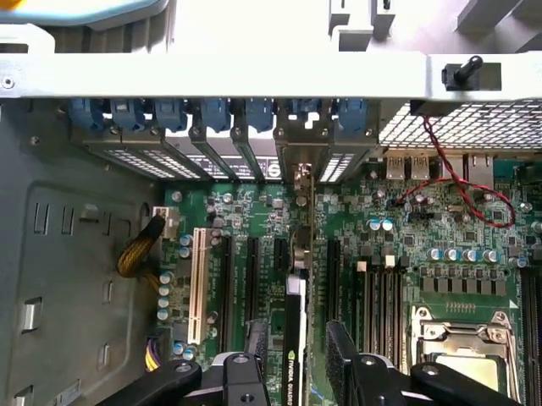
estimated depth of the green motherboard @ (406,245) (m) ... 0.255
measured depth of pixel (68,63) (m) ... 0.122
the green motherboard @ (406,245) distance from pixel (511,61) (m) ... 0.164
sensor-to-pixel (511,360) distance (m) ... 0.239
point-to-point distance pixel (68,63)–pixel (19,178) (m) ... 0.053
more remote of pixel (511,61) and pixel (201,274) ... pixel (201,274)
true distance pixel (511,360) to pixel (150,267) (m) ... 0.275
pixel (208,237) to pixel (201,274) straight line (m) ... 0.029
